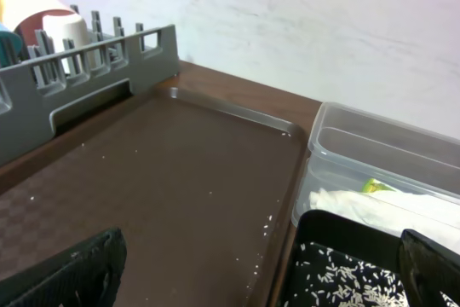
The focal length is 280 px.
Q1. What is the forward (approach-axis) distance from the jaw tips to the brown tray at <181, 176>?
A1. 0.226m

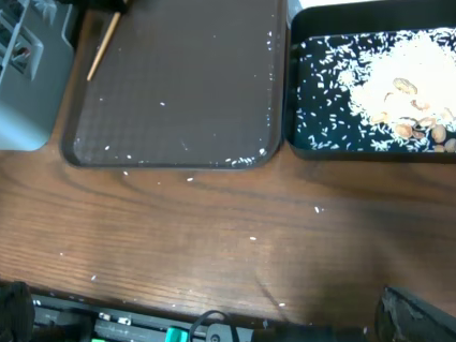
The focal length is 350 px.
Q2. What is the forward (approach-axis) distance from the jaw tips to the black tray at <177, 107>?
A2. 0.386m

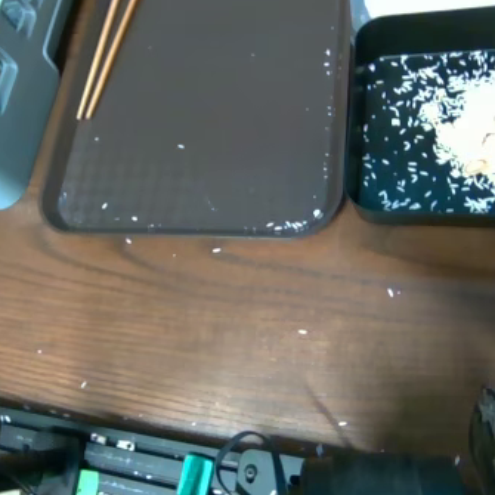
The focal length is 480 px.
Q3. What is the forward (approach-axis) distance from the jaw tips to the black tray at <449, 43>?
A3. 0.383m

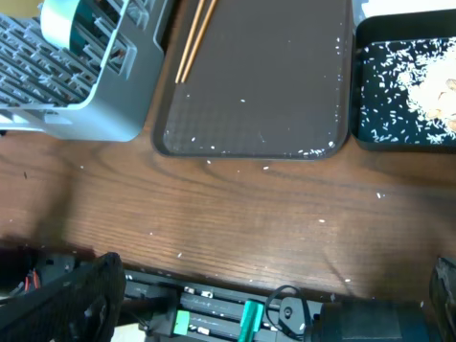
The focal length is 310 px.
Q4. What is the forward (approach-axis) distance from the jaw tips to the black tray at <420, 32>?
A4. 0.380m

